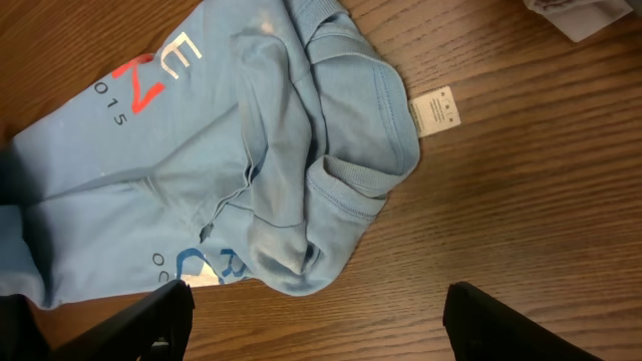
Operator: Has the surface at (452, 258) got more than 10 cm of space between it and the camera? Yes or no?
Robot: yes
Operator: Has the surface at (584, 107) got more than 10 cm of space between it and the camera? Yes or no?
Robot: yes
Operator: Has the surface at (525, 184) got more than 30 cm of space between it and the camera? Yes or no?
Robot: no
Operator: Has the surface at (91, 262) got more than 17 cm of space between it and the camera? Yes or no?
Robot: yes
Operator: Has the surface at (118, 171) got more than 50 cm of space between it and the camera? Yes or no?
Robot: no
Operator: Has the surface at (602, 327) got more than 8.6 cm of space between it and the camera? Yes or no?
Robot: yes
